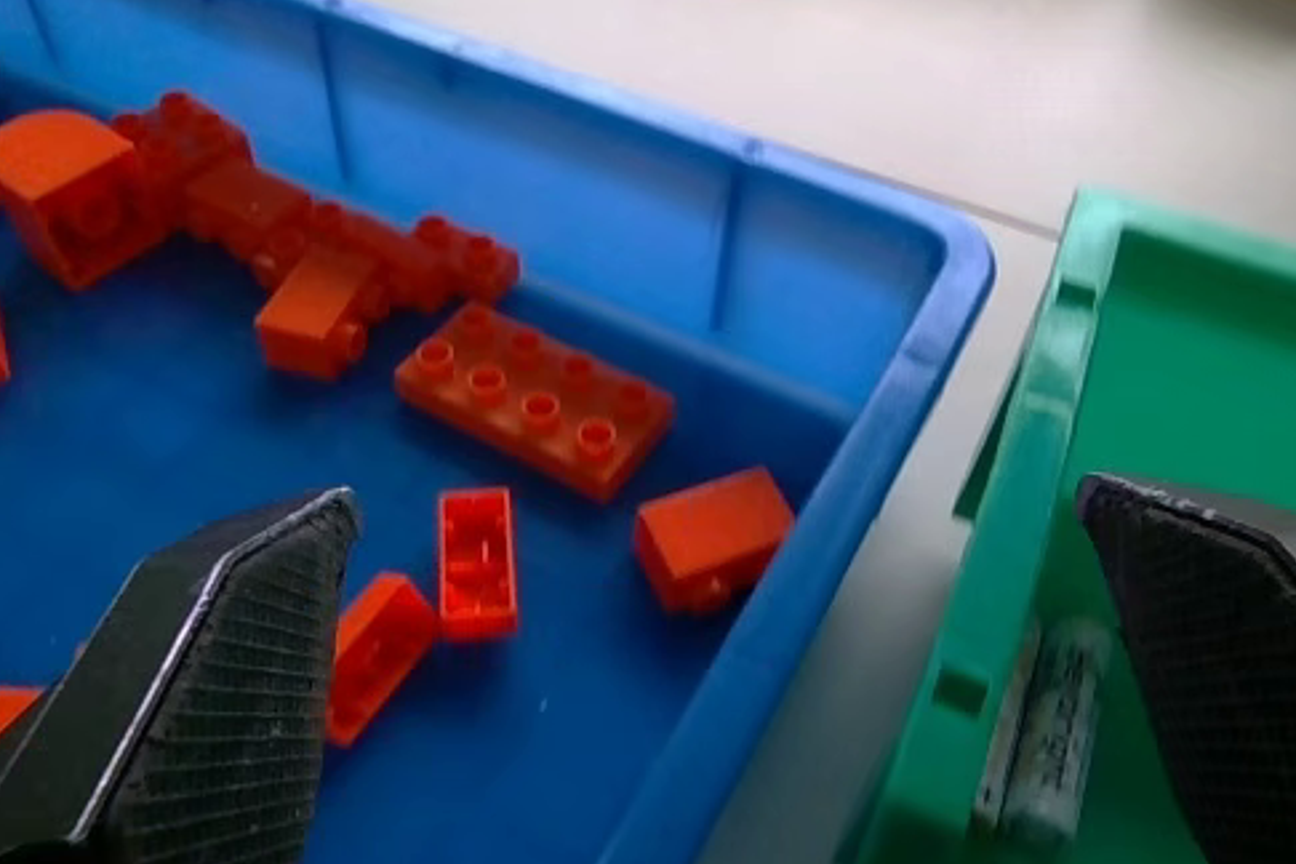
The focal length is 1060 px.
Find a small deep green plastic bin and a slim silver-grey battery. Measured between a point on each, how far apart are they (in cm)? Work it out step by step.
Small deep green plastic bin: pixel (1198, 356), depth ≈ 19.9 cm
Slim silver-grey battery: pixel (1062, 708), depth ≈ 19.9 cm
Offset in the image plane ≈ 7.2 cm
Depth offset = 19.9 - 19.9 = 0.0 cm
Total distance = √(offset in the image plane² + depth offset²) = √(7.2² + 0.0²) = 7.2 cm
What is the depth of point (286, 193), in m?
0.284
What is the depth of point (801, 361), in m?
0.258
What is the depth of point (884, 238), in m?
0.223
